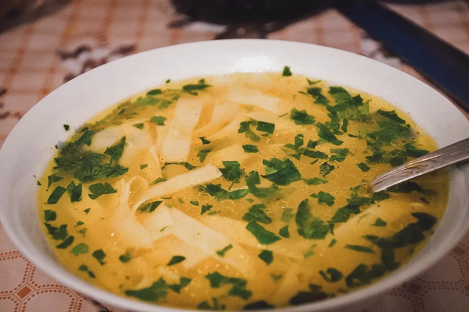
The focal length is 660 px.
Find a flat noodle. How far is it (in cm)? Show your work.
Pixel: (181, 183)
Opposite edges: (132, 209), (217, 168)
Apparent size = √((217 - 132)² + (209 - 168)²) = 94 px
True size ≈ 4.3 cm
Depth = focal length · true size / apparent size = 660 · 4.3 / 94 = 30.2 cm
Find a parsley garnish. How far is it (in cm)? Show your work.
Pixel: (231, 281)
Opposite edges: (206, 275), (251, 293)
Apparent size = √((251 - 206)² + (293 - 275)²) = 48 px
True size ≈ 2.0 cm
Depth = focal length · true size / apparent size = 660 · 2.0 / 48 = 27.5 cm
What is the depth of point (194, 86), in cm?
37.7
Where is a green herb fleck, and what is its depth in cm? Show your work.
Pixel: (262, 234)
Opposite edges: (247, 225), (274, 241)
Apparent size = √((274 - 247)² + (241 - 225)²) = 31 px
True size ≈ 1.4 cm
Depth = focal length · true size / apparent size = 660 · 1.4 / 31 = 29.8 cm
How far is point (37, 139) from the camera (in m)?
0.310
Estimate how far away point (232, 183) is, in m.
0.302
